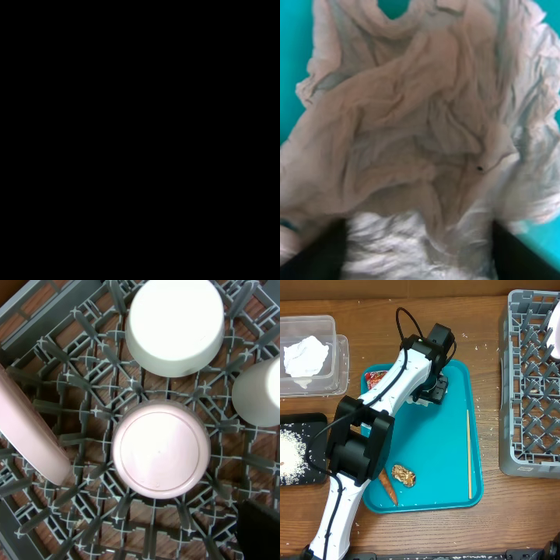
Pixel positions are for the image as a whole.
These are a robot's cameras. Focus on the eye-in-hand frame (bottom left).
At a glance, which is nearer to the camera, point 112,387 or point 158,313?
point 158,313

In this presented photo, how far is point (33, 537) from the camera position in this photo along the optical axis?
1.181 ft

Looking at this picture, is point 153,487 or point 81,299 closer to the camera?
point 153,487

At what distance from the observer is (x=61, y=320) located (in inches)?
14.12

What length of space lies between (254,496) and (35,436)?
0.290 m

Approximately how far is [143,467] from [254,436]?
16.6 cm

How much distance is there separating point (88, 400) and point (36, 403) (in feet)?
0.250

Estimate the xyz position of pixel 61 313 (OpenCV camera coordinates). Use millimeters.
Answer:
(-111, -151, 347)

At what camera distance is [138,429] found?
0.875ft

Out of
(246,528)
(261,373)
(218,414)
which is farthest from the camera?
(218,414)

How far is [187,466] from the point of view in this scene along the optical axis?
0.867ft

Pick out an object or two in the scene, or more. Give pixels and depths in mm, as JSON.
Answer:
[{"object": "pink bowl", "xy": [162, 451], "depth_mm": 265}, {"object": "plate", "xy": [3, 407], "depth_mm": 175}, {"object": "white bowl", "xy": [173, 323], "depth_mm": 269}]

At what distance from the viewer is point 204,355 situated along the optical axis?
0.285 metres

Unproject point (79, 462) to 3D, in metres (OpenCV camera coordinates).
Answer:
(-0.085, 0.060, 0.350)

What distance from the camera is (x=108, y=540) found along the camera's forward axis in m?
0.357

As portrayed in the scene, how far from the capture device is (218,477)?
1.151ft

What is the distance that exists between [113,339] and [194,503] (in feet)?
0.826

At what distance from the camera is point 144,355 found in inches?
11.36
